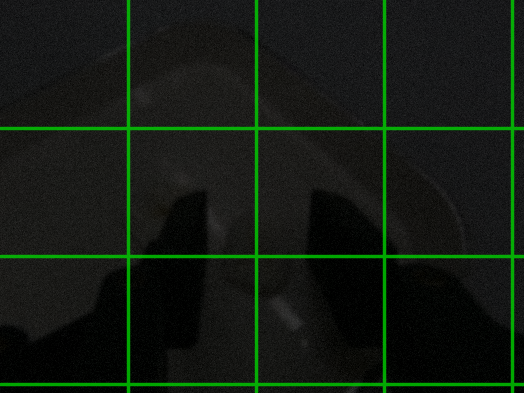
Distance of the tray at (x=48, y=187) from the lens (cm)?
about 13.2 cm
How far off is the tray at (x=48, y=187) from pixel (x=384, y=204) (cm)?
about 12.5 cm
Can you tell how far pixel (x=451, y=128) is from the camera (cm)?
about 14.5 cm
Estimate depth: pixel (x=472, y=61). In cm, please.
about 16.4 cm
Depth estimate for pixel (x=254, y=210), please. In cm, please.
about 12.4 cm
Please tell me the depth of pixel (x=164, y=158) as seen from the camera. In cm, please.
about 13.8 cm
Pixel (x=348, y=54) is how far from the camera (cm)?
about 16.8 cm
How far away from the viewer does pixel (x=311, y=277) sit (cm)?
about 11.2 cm
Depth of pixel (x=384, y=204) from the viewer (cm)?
about 12.4 cm
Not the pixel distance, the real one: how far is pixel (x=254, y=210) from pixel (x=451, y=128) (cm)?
about 8.4 cm
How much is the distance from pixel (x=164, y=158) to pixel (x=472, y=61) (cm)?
about 14.0 cm
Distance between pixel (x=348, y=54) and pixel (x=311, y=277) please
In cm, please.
about 10.9 cm
